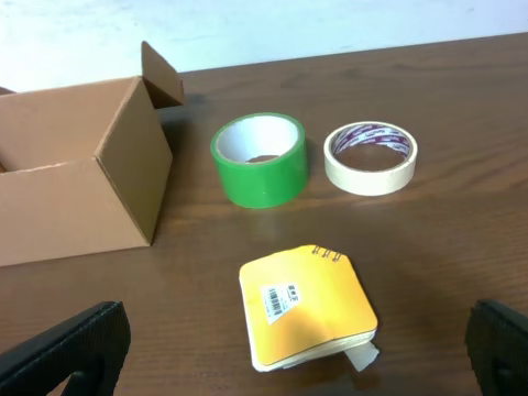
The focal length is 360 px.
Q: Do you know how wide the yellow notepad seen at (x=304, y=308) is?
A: Something like 7.9 centimeters.
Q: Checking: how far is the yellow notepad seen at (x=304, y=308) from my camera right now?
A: 23.3 centimeters, roughly.
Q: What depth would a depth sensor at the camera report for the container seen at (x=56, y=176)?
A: Looks like 24.6 centimeters.
